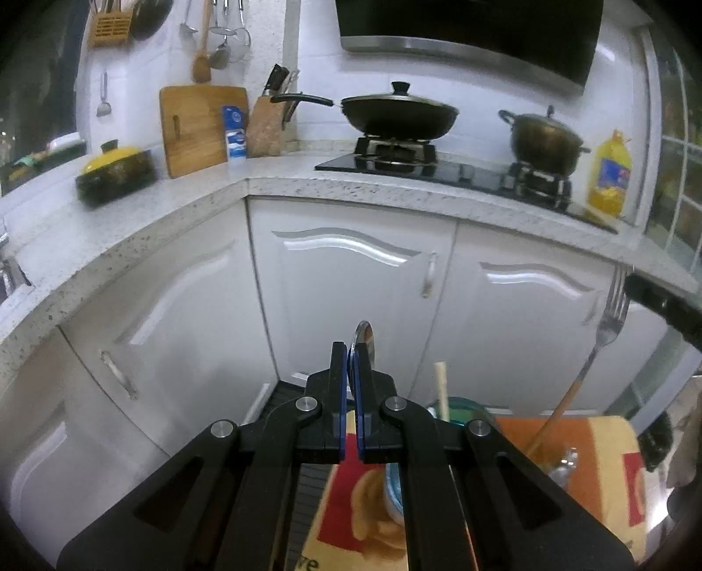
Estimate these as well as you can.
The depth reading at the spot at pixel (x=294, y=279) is 65.3 centimetres.
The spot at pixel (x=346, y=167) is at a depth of 53.7 centimetres.
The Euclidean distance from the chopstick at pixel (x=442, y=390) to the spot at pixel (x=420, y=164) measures 61.3 centimetres.
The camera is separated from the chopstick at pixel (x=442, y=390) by 22.1 centimetres.
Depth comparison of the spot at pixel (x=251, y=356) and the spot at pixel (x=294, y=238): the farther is the spot at pixel (x=251, y=356).
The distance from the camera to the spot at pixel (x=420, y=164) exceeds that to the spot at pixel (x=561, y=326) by 13.5 centimetres.
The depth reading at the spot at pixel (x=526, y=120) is 50.0 centimetres.
